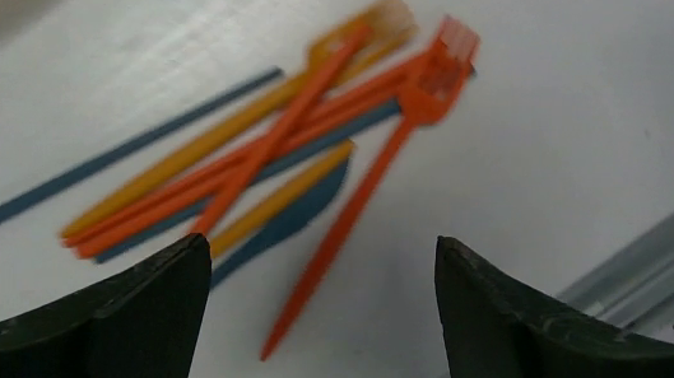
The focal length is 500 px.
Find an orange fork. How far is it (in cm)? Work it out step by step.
Position in the image: (428, 94)
Endpoints: (261, 359), (469, 29)
Size in pixels = sqrt((469 - 261)^2 + (359 - 29)^2) = 390 px
Actual size ≈ 17.6 cm
Depth = focal length * actual size / size in pixels = 500 * 17.6 / 390 = 22.6 cm
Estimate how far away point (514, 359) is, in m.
0.079
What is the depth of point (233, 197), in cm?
21.5
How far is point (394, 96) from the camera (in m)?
0.215
